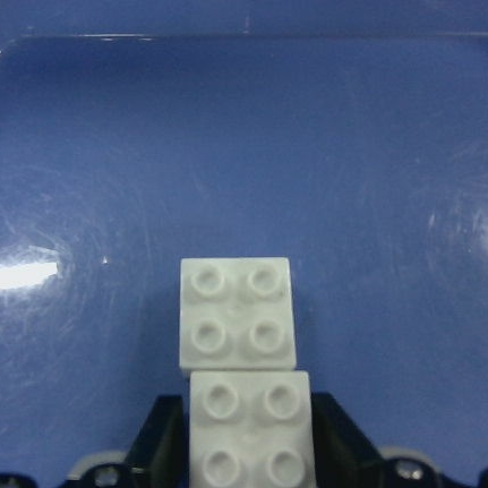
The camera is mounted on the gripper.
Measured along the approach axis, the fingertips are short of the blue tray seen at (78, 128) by 4.8 cm.
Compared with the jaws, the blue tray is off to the left.
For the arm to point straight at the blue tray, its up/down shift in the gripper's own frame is 9.3 cm up.
